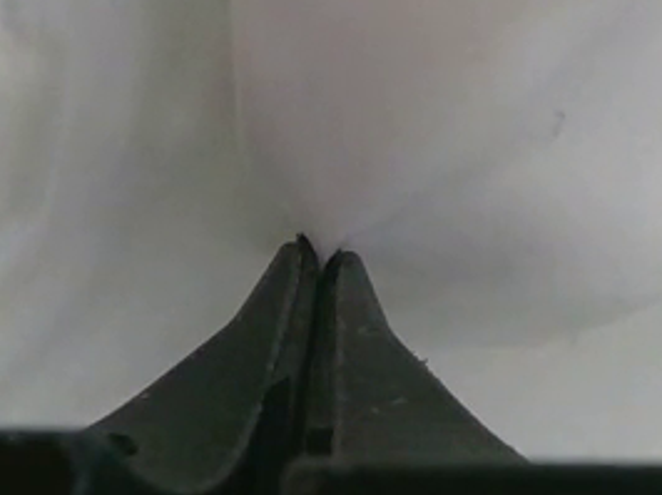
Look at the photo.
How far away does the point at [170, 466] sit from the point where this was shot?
2.9 inches
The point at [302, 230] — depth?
7.6 inches
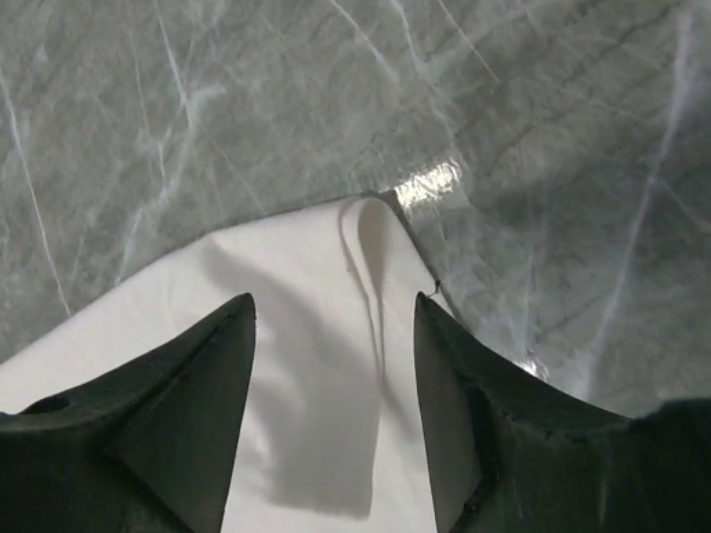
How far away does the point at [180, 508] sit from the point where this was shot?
3.4 inches
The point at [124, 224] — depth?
9.9 inches
